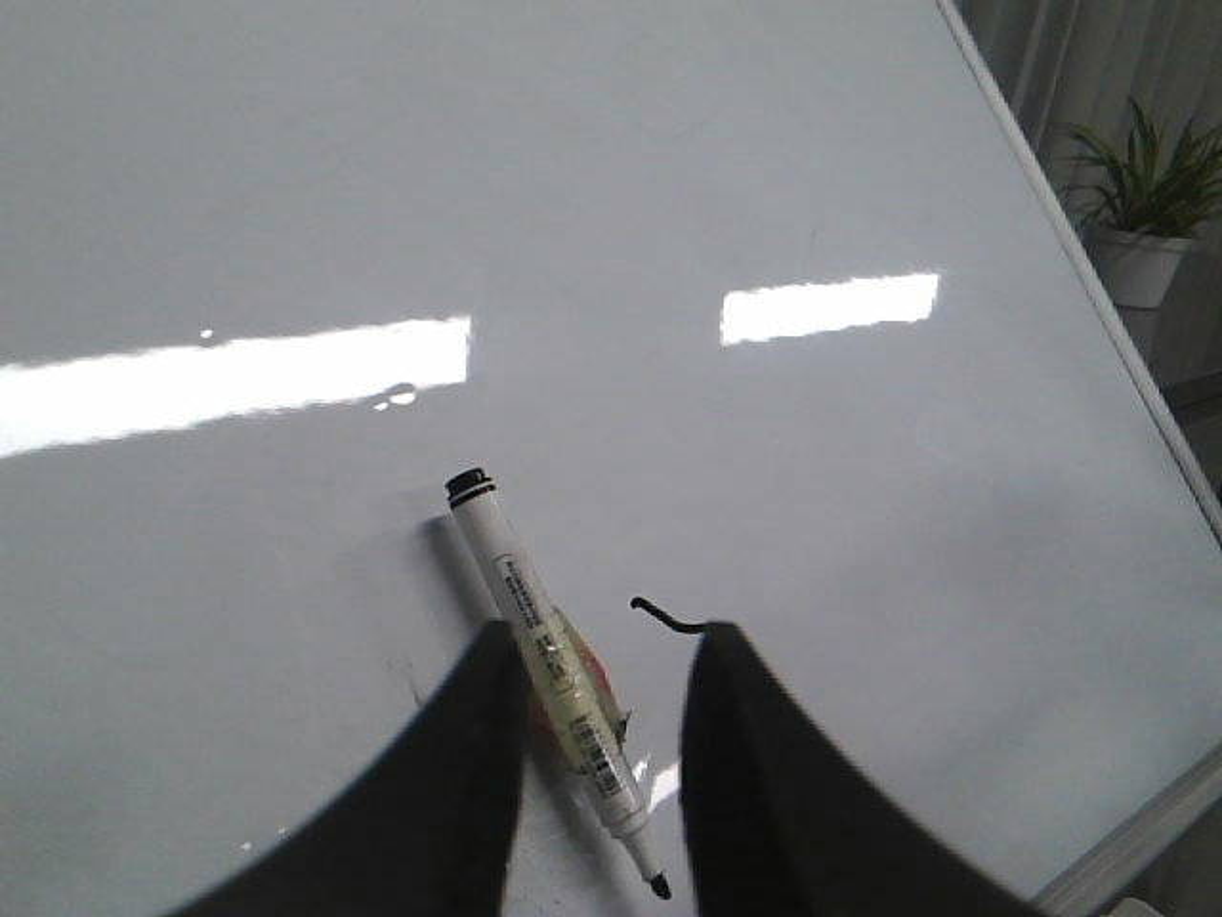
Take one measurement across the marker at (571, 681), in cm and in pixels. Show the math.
Real span ≈ 1.8 cm
Edges: (539, 697), (592, 672)
Span in pixels = √((592 − 539)² + (697 − 672)²) = 59 px
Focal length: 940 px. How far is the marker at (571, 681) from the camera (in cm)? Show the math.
Distance = focal length × real span / span in pixels = 940 × 1.8 / 59 = 28.7 cm
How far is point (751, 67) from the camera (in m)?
0.494
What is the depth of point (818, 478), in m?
0.400
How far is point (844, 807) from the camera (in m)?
0.076
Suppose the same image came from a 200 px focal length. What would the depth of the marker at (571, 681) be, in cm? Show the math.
Distance = focal length × real span / span in pixels = 200 × 1.8 / 59 = 6.1 cm
